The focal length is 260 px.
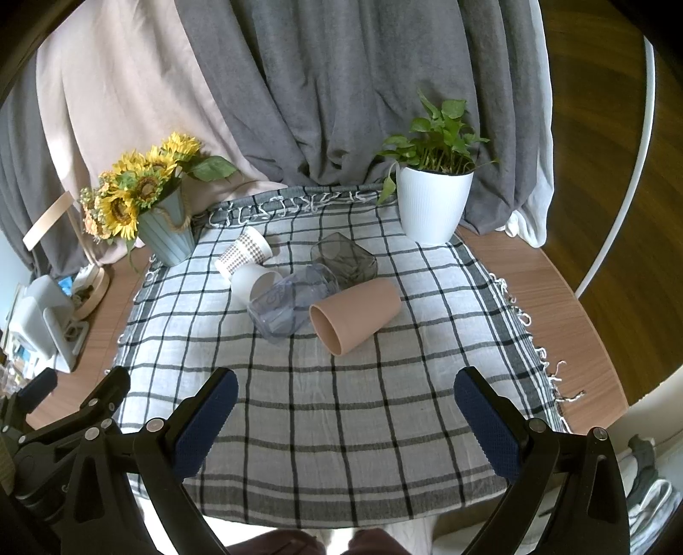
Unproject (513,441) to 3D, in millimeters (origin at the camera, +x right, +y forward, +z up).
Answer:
(50, 57, -43)

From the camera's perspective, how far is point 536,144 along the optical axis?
346 mm

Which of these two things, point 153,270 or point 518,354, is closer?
point 518,354

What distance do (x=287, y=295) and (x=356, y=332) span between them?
104mm

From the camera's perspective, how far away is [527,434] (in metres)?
0.057

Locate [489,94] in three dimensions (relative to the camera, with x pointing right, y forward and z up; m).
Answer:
(0.260, 0.316, 0.358)

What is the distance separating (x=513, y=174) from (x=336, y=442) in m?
0.530

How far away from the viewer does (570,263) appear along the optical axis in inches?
15.29

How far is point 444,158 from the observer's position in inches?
15.82

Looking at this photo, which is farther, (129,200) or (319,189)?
(319,189)

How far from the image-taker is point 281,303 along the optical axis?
1.094 ft

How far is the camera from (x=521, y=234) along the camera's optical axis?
492mm

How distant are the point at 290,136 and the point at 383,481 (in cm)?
60.5

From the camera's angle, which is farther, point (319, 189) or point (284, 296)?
point (319, 189)

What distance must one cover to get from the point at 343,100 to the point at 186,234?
1.411ft

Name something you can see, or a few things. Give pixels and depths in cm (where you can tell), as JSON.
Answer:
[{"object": "tan cup", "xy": [357, 312], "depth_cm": 31.8}, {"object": "clear bluish glass", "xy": [290, 303]}, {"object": "patterned paper cup", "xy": [243, 252], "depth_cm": 43.2}, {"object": "sunflower vase", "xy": [167, 237], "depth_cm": 45.4}, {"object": "white potted plant", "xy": [431, 205], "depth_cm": 41.5}, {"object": "checked cloth", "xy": [342, 410], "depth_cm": 29.4}]

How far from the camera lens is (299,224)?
56.2 cm

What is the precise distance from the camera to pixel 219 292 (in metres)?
0.443
